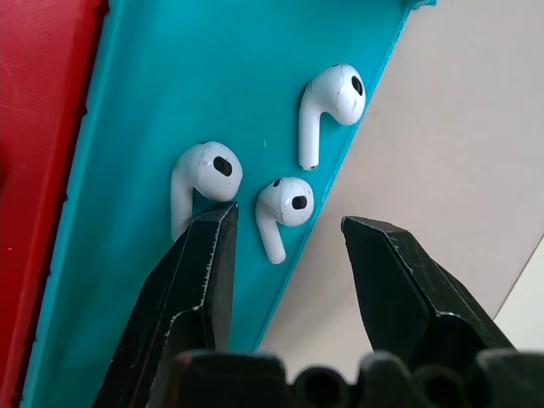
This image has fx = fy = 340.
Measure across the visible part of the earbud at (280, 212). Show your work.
True size ≈ 2.4 cm
Edges: (263, 242), (300, 179)
Apparent size = √((300 - 263)² + (242 - 179)²) = 73 px
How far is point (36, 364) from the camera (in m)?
0.078
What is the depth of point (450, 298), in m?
0.063
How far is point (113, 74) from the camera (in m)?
0.070
